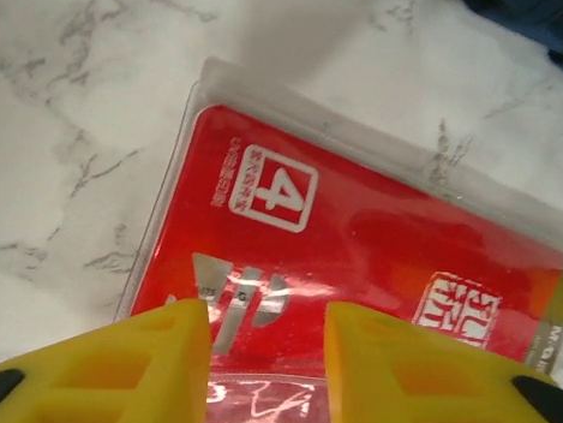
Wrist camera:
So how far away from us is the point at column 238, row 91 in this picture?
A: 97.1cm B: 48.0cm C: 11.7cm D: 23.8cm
C
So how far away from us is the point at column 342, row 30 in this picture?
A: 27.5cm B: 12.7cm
B
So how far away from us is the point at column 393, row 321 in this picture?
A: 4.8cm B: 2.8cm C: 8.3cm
C
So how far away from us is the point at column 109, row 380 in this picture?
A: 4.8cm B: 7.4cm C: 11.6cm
B
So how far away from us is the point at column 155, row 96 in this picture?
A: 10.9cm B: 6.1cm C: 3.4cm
A
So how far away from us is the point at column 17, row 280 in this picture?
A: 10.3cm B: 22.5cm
A
